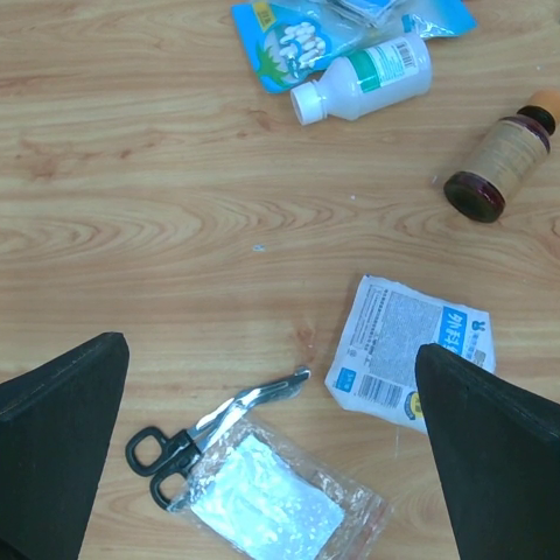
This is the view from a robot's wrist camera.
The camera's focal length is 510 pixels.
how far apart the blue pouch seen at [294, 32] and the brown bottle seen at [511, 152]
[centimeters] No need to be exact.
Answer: 19 cm
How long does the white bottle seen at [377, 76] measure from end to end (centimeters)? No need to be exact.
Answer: 10 cm
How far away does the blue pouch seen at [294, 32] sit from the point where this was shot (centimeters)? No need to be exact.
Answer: 40 cm
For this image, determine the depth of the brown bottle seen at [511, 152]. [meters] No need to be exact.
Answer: 0.34 m
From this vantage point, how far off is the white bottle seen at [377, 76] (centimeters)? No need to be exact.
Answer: 36 cm
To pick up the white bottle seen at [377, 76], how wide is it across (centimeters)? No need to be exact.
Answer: 4 cm
